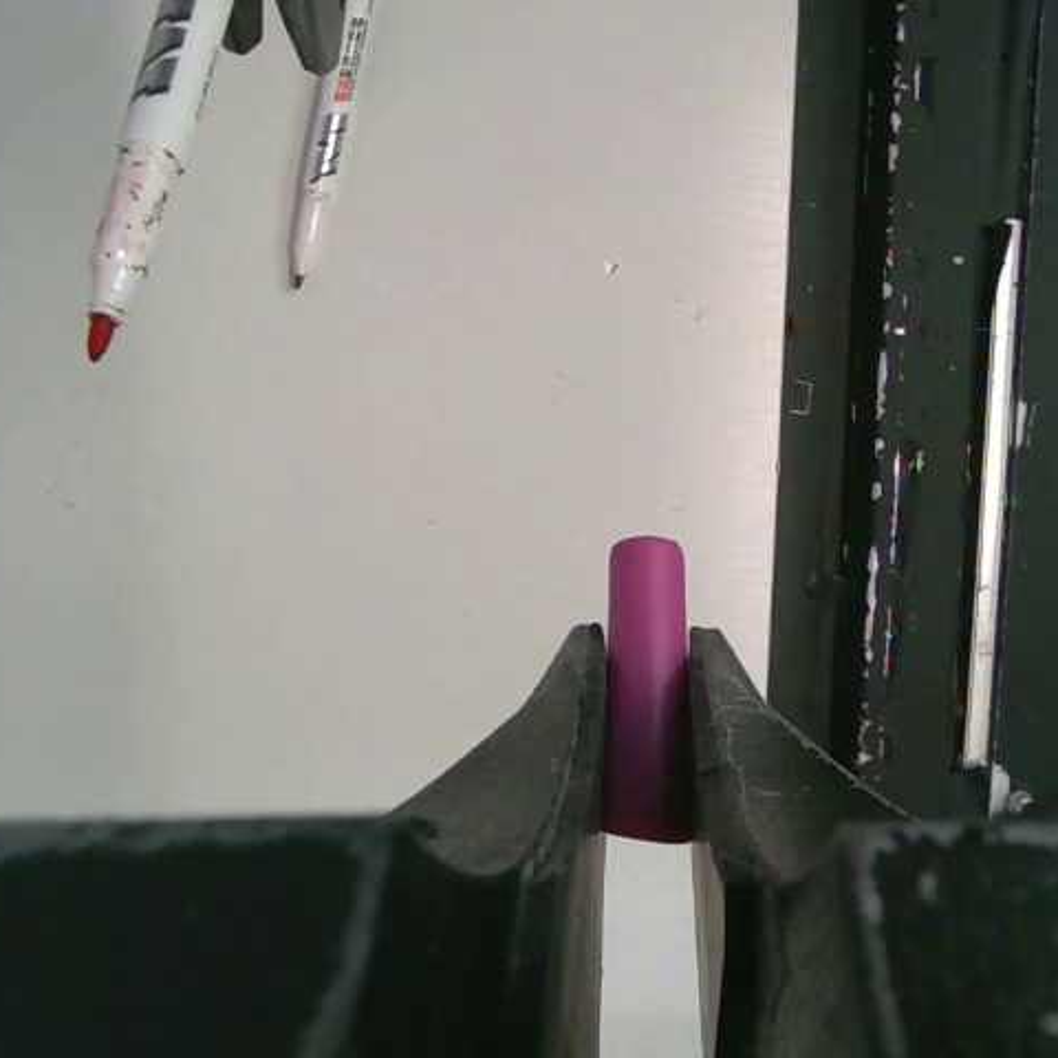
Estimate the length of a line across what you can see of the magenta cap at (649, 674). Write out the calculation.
Physical size ≈ 4.1 cm
Opposite edges: (649, 536), (649, 840)
Apparent size = 840 − 536 = 304 px
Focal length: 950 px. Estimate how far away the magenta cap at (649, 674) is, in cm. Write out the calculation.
Depth = focal length × physical size / apparent size = 950 × 4.1 / 304 = 12.8 cm
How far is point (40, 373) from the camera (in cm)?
32.6
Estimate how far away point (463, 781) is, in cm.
8.7
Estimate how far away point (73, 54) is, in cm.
31.9
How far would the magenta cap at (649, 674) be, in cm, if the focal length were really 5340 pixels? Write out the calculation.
Depth = focal length × physical size / apparent size = 5340 × 4.1 / 304 = 72.0 cm
